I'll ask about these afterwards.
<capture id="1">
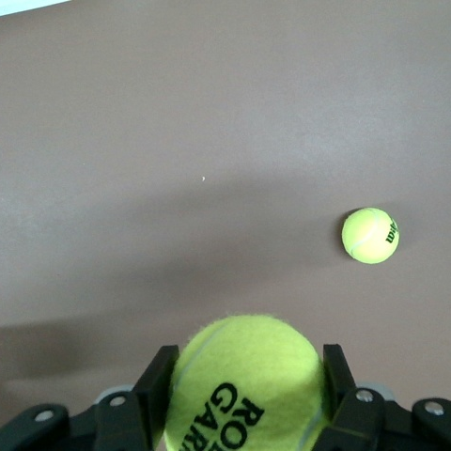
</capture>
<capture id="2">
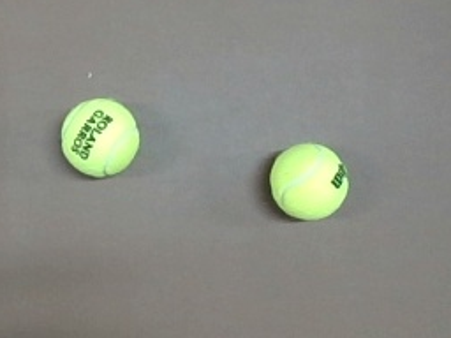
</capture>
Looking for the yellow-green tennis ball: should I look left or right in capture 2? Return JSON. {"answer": "left"}
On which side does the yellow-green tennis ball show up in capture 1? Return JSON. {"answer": "right"}
